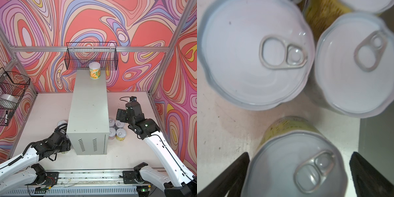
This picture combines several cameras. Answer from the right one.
- the yellow tin @ [293, 172] from gripper fingertips: 17 millimetres
